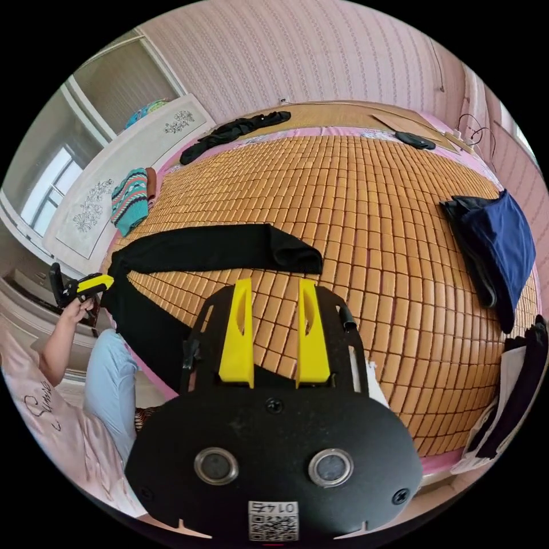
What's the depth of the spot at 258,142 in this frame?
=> 20.8 in.
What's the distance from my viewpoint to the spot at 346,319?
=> 3.1 in.
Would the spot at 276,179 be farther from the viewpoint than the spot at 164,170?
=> No.
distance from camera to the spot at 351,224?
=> 9.9 in.
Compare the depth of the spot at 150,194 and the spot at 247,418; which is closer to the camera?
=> The spot at 247,418.
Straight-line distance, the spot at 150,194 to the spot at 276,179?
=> 25.8 in.
